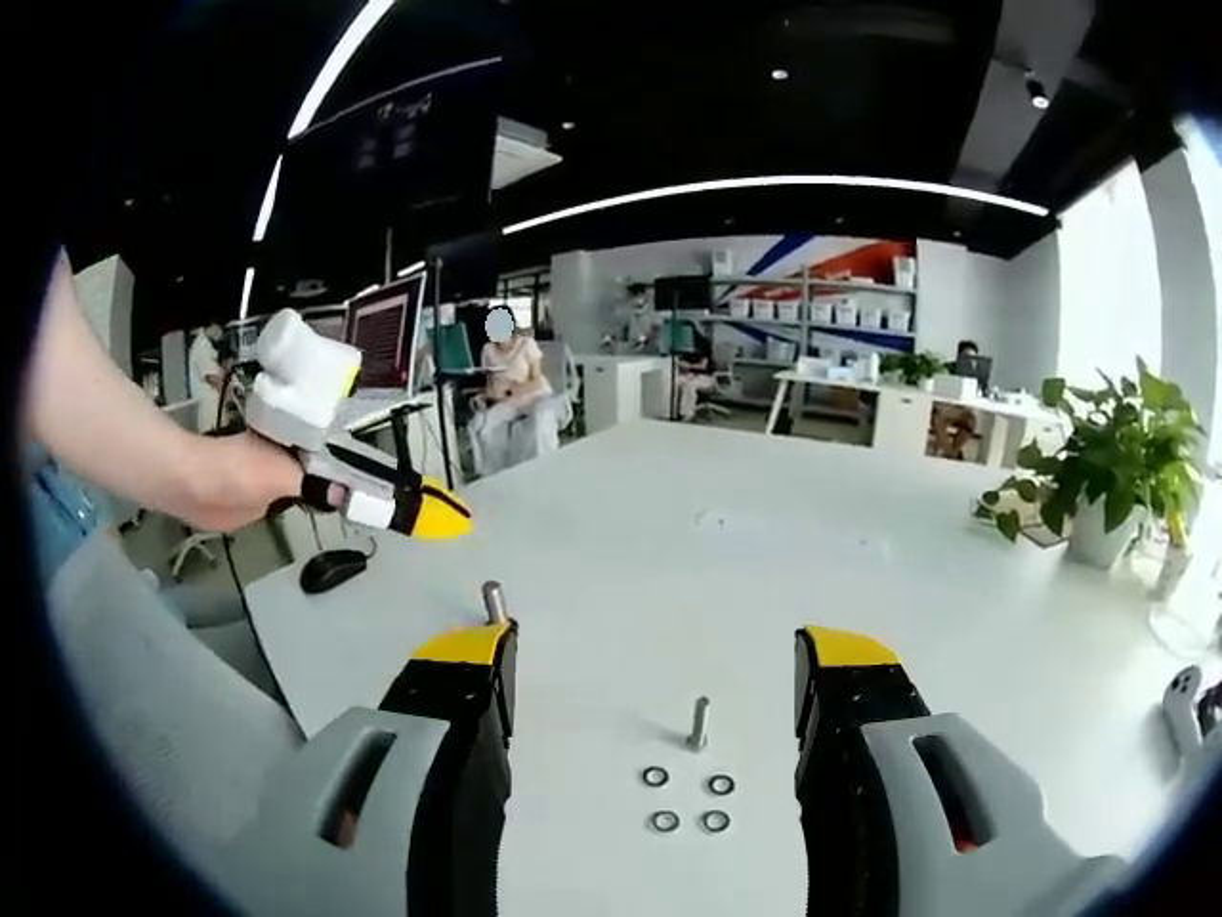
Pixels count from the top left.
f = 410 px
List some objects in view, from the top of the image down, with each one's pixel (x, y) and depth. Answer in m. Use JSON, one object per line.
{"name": "white storage bin", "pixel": [844, 310], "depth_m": 5.188}
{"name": "white storage bin", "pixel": [821, 312], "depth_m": 5.339}
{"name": "white storage bin", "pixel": [869, 316], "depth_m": 5.046}
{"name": "white storage bin", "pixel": [898, 319], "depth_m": 4.856}
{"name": "computer monitor", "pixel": [384, 323], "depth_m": 0.709}
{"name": "white storage bin", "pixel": [779, 350], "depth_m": 5.719}
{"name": "computer monitor", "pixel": [967, 365], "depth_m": 3.044}
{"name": "green potted plant", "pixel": [915, 367], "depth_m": 3.158}
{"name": "black computer mouse", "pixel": [327, 570], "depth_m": 0.390}
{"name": "metal bolt", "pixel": [493, 598], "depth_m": 0.342}
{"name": "metal bolt", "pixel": [697, 738], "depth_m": 0.241}
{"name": "small black ring", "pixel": [720, 784], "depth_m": 0.210}

